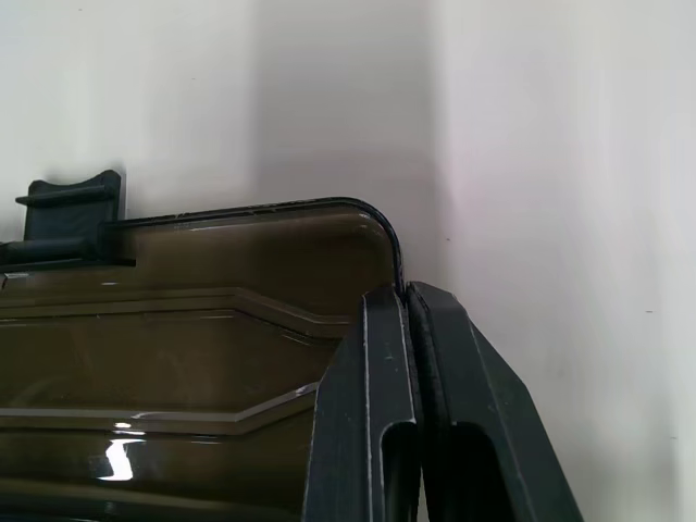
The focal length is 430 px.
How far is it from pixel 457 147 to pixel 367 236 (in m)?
0.034

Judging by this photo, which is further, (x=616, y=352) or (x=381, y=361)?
(x=616, y=352)

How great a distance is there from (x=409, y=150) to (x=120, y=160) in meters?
0.087

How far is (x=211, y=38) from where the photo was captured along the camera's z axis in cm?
12.4

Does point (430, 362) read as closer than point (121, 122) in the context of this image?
Yes

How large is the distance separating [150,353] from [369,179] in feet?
0.239

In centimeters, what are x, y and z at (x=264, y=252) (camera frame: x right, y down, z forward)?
(-1.9, -0.2, 10.5)

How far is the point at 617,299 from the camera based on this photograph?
3.78 inches

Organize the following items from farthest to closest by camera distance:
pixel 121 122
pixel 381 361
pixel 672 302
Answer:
pixel 121 122, pixel 672 302, pixel 381 361

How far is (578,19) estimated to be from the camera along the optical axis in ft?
0.337

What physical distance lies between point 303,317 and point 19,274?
0.086 meters

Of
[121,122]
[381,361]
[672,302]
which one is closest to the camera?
[381,361]

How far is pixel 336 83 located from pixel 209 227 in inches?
2.00

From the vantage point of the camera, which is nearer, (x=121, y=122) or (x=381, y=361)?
(x=381, y=361)

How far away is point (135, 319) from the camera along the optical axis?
114 mm

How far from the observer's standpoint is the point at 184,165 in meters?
0.125

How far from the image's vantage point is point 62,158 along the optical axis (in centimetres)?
13.3

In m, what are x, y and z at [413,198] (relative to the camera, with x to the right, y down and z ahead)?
(0.018, -0.016, 0.108)

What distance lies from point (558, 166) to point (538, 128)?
0.010 metres

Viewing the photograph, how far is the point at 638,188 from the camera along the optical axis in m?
0.097

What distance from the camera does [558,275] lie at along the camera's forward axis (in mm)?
99

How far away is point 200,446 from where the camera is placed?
0.105 meters

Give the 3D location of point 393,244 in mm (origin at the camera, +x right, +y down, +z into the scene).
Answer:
(11, -4, 93)
